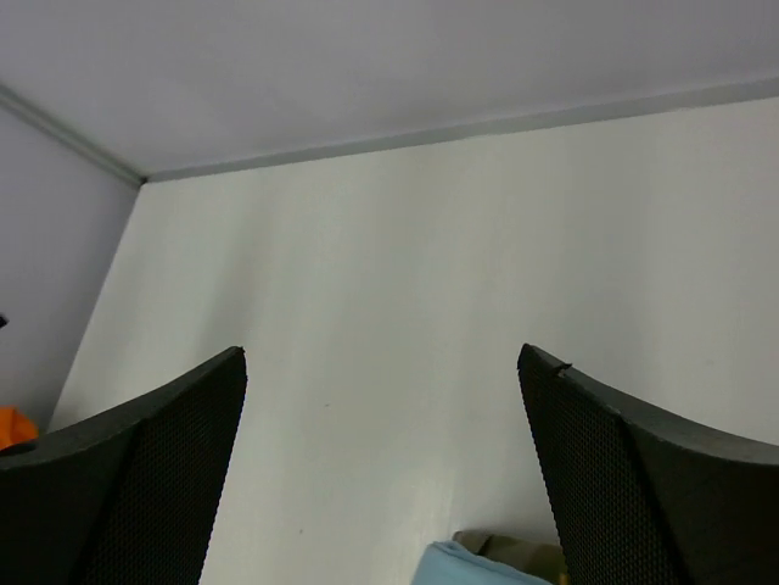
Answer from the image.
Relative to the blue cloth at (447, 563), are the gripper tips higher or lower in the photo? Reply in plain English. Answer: In the photo, the gripper tips appear higher than the blue cloth at (447, 563).
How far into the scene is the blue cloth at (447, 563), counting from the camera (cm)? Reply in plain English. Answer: 34.1 cm from the camera.
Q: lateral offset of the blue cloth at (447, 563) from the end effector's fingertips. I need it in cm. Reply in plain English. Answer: About 4.5 cm to the right.
